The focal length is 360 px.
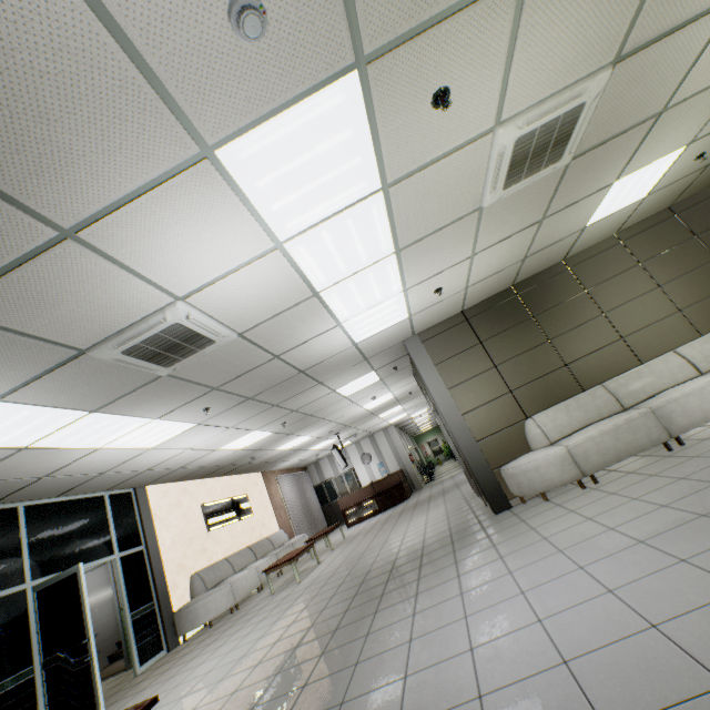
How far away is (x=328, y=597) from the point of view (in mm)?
5434

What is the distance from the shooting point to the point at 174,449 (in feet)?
22.2

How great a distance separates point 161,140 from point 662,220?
25.9 feet

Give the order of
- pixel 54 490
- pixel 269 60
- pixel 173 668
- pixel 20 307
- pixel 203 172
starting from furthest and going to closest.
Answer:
pixel 54 490 → pixel 173 668 → pixel 20 307 → pixel 203 172 → pixel 269 60

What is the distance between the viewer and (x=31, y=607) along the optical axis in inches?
210

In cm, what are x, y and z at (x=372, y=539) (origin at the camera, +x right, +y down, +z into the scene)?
(43, 461, 887)

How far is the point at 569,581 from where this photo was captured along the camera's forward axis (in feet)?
8.82

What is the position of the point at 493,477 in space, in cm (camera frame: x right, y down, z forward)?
(225, 200, 578)

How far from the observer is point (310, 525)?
1530 cm

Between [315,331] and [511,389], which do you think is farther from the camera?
[511,389]

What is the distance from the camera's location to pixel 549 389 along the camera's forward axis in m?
5.96

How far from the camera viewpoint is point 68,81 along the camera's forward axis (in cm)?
155

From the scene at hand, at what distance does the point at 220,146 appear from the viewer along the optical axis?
2092 mm

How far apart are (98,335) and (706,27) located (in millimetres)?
5610

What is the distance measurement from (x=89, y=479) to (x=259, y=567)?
499 centimetres

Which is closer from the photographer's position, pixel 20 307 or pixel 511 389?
pixel 20 307

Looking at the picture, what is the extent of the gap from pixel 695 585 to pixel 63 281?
4.37 meters

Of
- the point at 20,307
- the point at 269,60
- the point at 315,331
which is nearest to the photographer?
the point at 269,60

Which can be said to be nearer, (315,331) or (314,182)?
(314,182)

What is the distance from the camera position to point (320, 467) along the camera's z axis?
18422 millimetres

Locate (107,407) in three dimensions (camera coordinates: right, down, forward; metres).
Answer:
(-2.97, 0.63, 4.25)

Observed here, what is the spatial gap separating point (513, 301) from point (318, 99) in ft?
17.7

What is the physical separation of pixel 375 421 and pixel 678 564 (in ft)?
40.4
